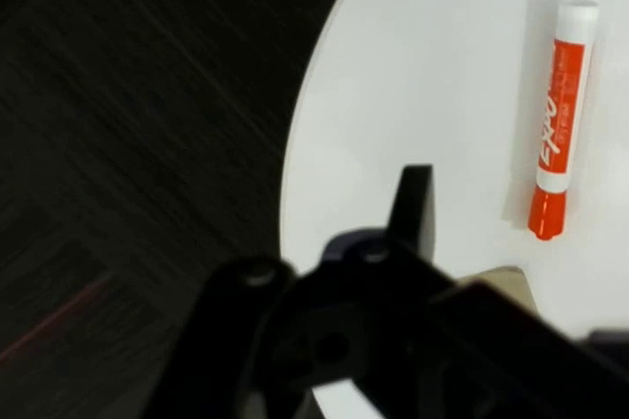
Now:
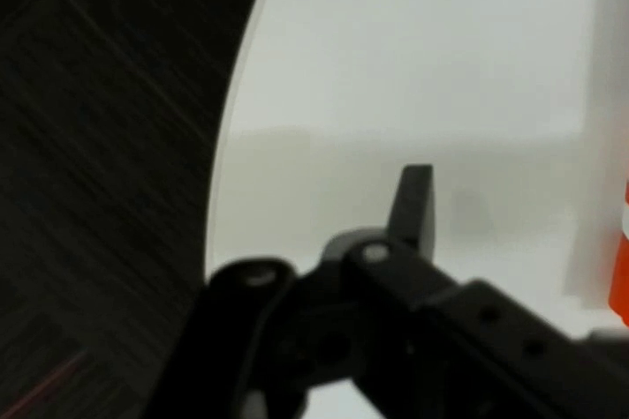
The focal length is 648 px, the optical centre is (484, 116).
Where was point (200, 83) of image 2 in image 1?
[216, 41]
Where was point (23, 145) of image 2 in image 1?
[57, 91]
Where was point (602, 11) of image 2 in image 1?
[525, 52]
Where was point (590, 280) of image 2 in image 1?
[516, 211]
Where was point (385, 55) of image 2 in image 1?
[396, 73]
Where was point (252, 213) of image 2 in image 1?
[312, 164]
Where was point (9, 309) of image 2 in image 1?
[44, 234]
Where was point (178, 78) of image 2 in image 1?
[197, 36]
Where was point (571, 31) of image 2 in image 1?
[507, 63]
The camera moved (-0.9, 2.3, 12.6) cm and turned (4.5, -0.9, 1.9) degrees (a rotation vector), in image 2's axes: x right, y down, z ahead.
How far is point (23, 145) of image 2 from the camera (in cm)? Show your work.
Same point in image 1: (57, 91)
Lens distortion: small
Without the rotation = (57, 91) rotated by (-4.5, 0.9, -1.9) degrees = (71, 156)
Parallax in x = 71 - 23 = 48 px
Pixels from centre = 71 - 484 = -413 px
Depth = (focal length * move right - pixels from centre * move ahead) / parallax = (648 * (-0.9) - (-413) * 12.6) / 48 = (-583.2 - (-5203.8)) / 48 = 4620.6 / 48 = 96.3 cm
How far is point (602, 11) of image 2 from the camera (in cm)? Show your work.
Same point in image 1: (525, 52)
Lens distortion: small
Without the rotation = (525, 52) rotated by (-4.5, 0.9, -1.9) degrees = (534, 102)
Parallax in y = 102 - 11 = 91 px
Pixels from centre = 102 - 116 = -14 px
Depth = (focal length * move down - pixels from centre * move ahead) / parallax = (648 * 2.3 - (-14) * 12.6) / 91 = (1490.4 - (-176.4)) / 91 = 1666.8 / 91 = 18.3 cm
